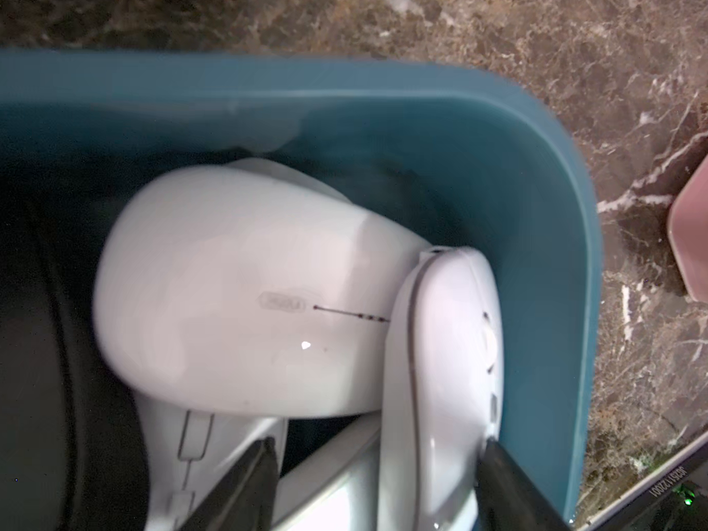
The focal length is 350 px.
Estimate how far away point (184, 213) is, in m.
0.077
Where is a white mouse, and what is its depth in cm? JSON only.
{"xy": [443, 369], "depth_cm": 8.0}
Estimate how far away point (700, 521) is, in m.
0.270
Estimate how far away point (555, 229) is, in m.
0.091
